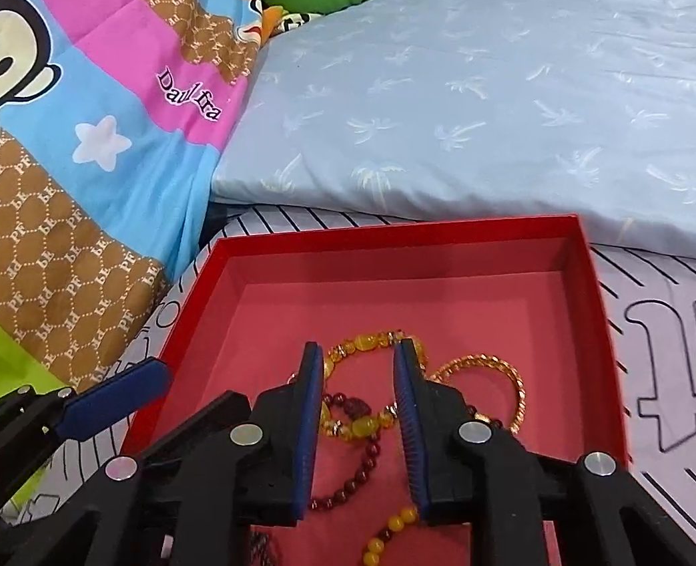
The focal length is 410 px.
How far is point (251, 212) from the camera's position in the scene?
1.255ft

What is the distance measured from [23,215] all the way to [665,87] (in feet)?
2.072

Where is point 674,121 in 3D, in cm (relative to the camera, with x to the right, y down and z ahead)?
(28.2, -13.3, 25.3)

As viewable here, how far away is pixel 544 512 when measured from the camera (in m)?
0.066

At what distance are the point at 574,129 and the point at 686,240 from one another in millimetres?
131

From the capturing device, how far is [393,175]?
29.5 cm

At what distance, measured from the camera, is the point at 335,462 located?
0.684 ft

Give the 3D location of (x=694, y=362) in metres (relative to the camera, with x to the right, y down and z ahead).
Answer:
(0.199, 0.050, 0.173)

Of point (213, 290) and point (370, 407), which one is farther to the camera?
point (213, 290)

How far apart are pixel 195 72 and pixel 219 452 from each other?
1.681ft

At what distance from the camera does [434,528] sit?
0.560ft

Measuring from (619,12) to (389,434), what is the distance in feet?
2.223

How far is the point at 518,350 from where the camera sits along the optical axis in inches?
8.65

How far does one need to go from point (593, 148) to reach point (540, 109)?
2.74 inches

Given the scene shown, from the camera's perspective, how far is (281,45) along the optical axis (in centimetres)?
61.1

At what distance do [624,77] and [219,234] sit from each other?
43.8 centimetres

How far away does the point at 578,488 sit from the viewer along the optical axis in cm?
6.3

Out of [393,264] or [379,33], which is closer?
[393,264]

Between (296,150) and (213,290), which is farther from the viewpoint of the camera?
(296,150)

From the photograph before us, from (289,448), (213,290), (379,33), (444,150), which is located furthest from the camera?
(379,33)

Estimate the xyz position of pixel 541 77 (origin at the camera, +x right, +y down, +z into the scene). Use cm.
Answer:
(19.3, -20.1, 34.1)

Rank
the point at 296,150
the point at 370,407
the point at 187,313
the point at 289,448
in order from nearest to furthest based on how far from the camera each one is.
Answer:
the point at 289,448, the point at 370,407, the point at 187,313, the point at 296,150

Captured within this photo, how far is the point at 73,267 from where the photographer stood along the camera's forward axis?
0.332m
